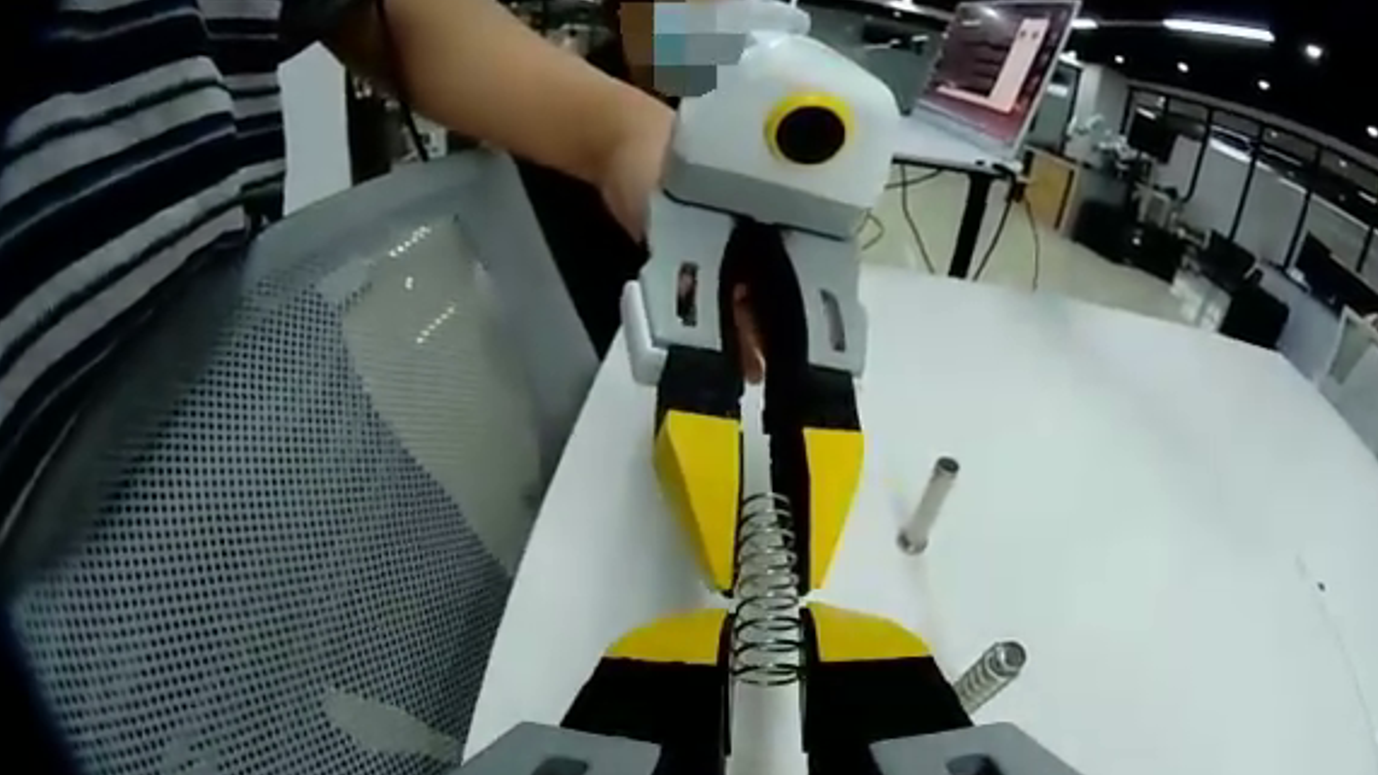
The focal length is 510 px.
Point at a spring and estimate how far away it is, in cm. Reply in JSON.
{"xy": [768, 626], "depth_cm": 11.6}
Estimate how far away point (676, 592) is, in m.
0.217
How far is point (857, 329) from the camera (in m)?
0.175
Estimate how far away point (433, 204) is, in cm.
23.1
